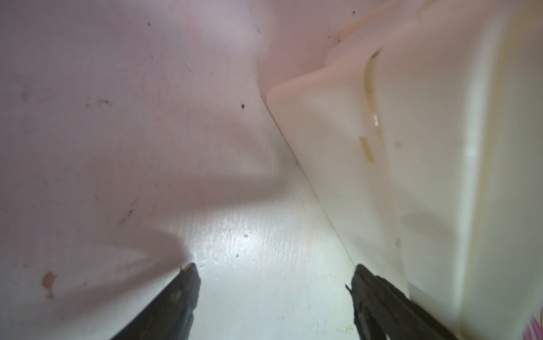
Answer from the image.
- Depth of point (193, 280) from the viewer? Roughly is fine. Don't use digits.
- Ninety-one millimetres
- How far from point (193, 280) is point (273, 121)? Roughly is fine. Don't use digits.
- Eighty-nine millimetres
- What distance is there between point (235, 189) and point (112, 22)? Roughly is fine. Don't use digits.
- Eighty-three millimetres
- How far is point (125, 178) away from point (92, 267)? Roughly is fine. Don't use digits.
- Thirty-eight millimetres
